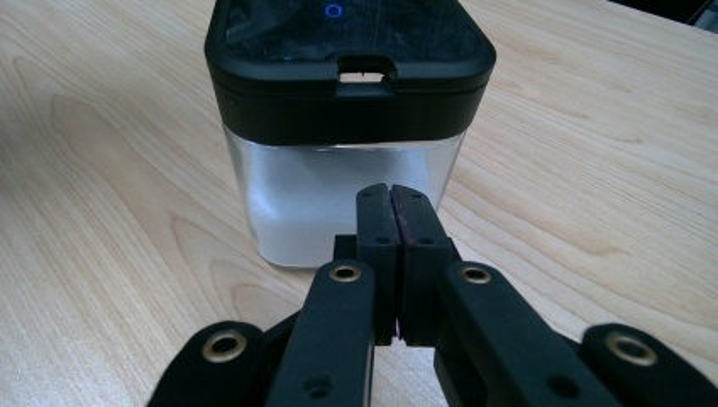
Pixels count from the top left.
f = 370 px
[request] Say how far pixel (607, 287) is from the small latch notch at (364, 75). Give it in cm. Answer in JSON.
[reply] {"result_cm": 13.6}
[request] what depth is the small latch notch at (364, 75) at
Give it in cm. Answer in JSON.
[reply] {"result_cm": 8.8}
[request] Work out how far pixel (173, 314) is from the camera's viewpoint. Give it in cm. Answer in JSON.
[reply] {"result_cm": 13.1}
[request] How far away does pixel (646, 160) sit from the point where this was shot (cm)? Answer in JSON.
[reply] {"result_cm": 20.8}
[request] What's the depth of pixel (127, 51) in this frame (cm)? Answer in JSON.
[reply] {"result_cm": 24.9}
[request] As seen in the photo, which lies farther from the camera: pixel (143, 380) or pixel (119, 87)? Answer in JSON.
[reply] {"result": "pixel (119, 87)"}
[request] In this picture, how far from the camera is pixel (607, 287) (cm)? Answer in JSON.
[reply] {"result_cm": 15.1}
[request] Is pixel (688, 189) nearer than 39 centimetres to the camera or not? Answer in JSON.
[reply] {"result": true}
